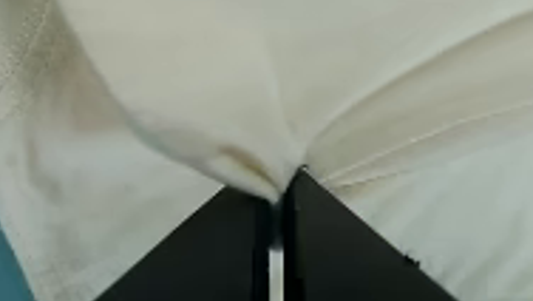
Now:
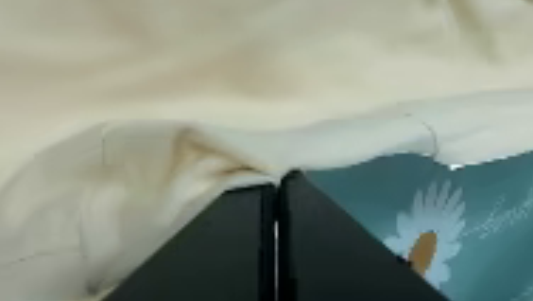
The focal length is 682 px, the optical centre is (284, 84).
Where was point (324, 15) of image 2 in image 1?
out of view
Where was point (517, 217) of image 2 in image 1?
out of view
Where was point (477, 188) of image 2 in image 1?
out of view
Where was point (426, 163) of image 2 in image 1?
out of view
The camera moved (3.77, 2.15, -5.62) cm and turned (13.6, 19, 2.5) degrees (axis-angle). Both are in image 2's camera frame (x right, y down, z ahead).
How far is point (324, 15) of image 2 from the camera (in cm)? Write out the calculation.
Match in image 1: out of view, so can't triangulate
Depth ≈ 36.1 cm
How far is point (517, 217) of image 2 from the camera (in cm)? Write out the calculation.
Match in image 1: out of view, so can't triangulate
Depth ≈ 63.5 cm
